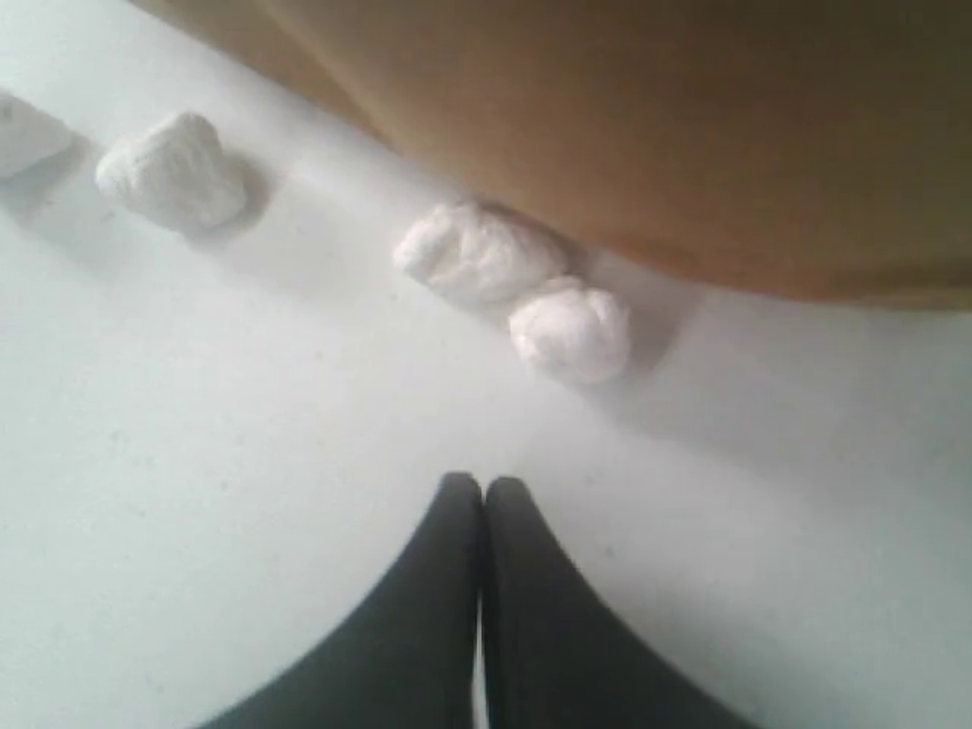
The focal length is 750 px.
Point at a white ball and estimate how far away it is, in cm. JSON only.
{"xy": [568, 330], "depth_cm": 12.0}
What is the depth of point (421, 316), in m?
0.135
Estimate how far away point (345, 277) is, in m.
0.138
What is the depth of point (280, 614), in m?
0.130
